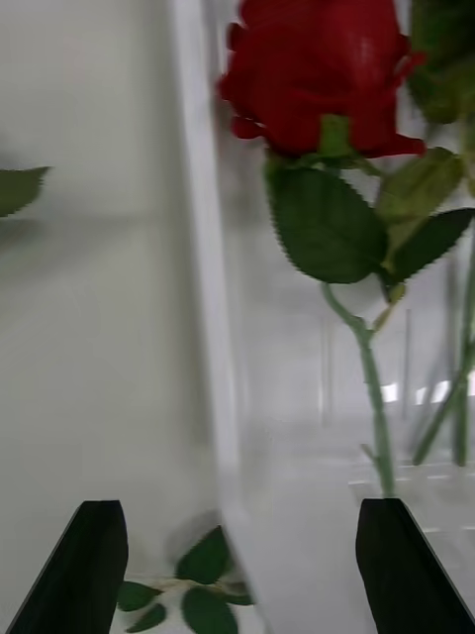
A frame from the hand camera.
From the camera's point of view, is the red flower at (317, 74) or the spot at pixel (343, 453) farther away?
the spot at pixel (343, 453)
Measured from the camera, is the spot at pixel (195, 414) farther than the spot at pixel (328, 257)? Reply YES or NO.
YES
closer one? the spot at pixel (196, 62) / the spot at pixel (202, 341)
the spot at pixel (196, 62)
Say the depth of the spot at pixel (73, 226). Answer in centimetres. Round it.
23cm
What is the direct line distance between the spot at pixel (343, 453) and the red flower at (317, 74)? Answer in centimetres. Round it.
22cm
From where this photo was taken, how far away is the spot at pixel (407, 428)? Answer in centimetres. Round it.
25cm
